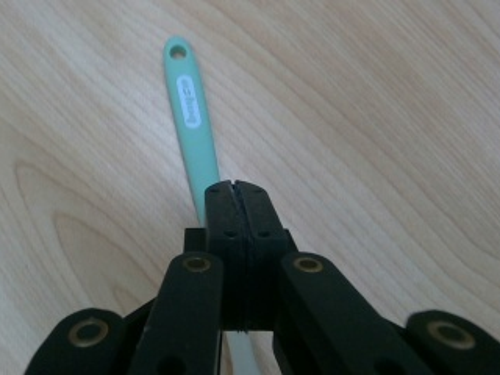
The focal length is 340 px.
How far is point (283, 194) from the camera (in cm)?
15.0
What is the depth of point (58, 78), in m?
0.155
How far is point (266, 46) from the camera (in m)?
0.162
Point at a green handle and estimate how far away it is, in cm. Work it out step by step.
Pixel: (189, 113)
Edge pixels: (177, 133), (210, 125)
Span in the image = √((210 − 177)² + (133 − 125)²) = 34 px
Real span ≈ 1.5 cm
Distance from the camera = focal length × real span / span in the image = 340 × 1.5 / 34 = 15.0 cm
